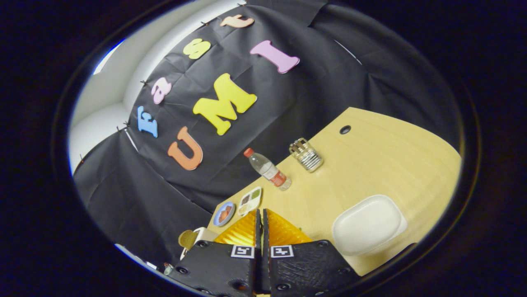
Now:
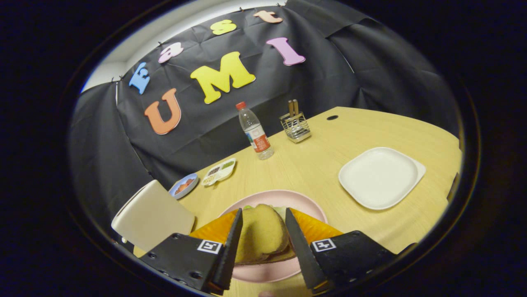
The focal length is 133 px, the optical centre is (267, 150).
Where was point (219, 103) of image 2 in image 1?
[232, 132]
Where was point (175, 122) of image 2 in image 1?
[199, 157]
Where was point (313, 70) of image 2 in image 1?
[312, 67]
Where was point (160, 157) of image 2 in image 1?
[197, 187]
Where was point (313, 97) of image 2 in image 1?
[323, 98]
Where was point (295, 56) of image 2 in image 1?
[288, 59]
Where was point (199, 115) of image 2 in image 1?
[218, 147]
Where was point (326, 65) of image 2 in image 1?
[324, 60]
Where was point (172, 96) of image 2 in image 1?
[186, 134]
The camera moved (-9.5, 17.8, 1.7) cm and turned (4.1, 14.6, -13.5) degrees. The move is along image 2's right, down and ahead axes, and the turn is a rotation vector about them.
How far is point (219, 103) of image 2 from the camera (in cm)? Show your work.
Match in image 1: (232, 132)
Lens distortion: too large to triangulate
Depth by eye ≈ 72.4 cm
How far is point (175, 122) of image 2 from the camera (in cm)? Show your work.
Match in image 1: (199, 157)
Lens distortion: too large to triangulate
Depth by eye ≈ 69.3 cm
